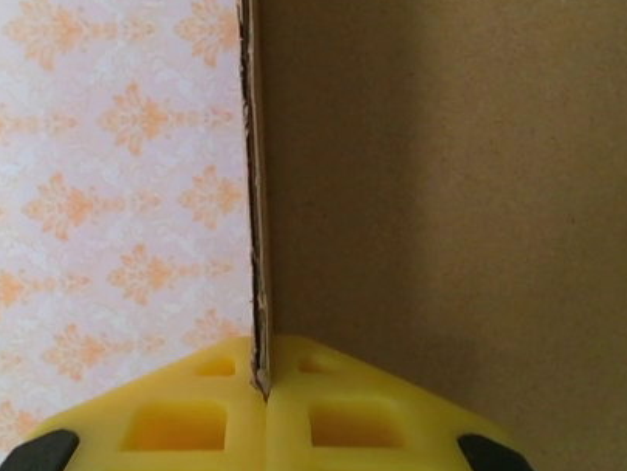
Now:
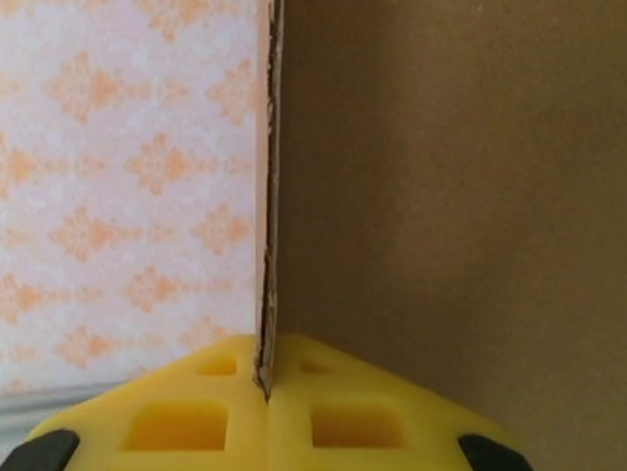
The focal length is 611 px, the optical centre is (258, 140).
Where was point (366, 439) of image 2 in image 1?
on the gripper
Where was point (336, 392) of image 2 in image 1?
on the gripper
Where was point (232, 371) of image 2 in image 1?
on the gripper
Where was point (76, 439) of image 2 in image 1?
on the gripper
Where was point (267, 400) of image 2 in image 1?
on the gripper
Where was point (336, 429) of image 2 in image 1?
on the gripper
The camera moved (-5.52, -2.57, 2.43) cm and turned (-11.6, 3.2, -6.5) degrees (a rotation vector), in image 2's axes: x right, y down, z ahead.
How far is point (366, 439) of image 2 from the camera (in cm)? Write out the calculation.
Match in image 1: it moves with the camera, so can't triangulate
Depth: about 7.3 cm
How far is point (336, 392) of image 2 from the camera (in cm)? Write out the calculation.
Match in image 1: it moves with the camera, so can't triangulate
Depth: about 7.2 cm
